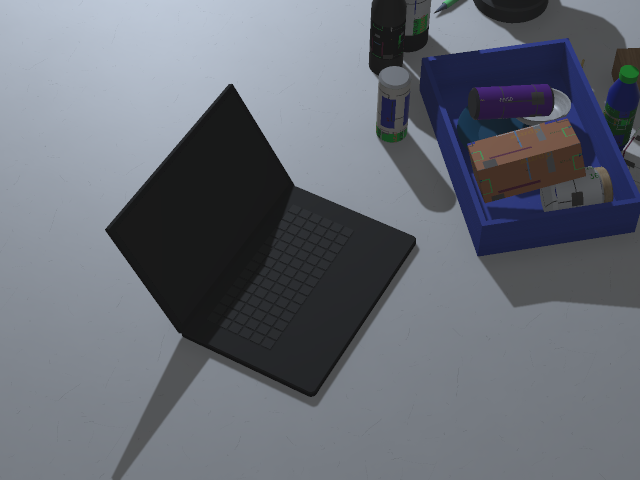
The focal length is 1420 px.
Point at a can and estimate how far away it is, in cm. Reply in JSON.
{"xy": [393, 104], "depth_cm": 230.7}
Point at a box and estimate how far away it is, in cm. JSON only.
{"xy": [526, 159], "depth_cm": 218.0}
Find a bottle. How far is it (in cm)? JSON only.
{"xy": [622, 105], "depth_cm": 228.7}
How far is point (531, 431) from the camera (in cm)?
202.5
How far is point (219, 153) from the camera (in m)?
2.179
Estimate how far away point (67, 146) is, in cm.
237.3
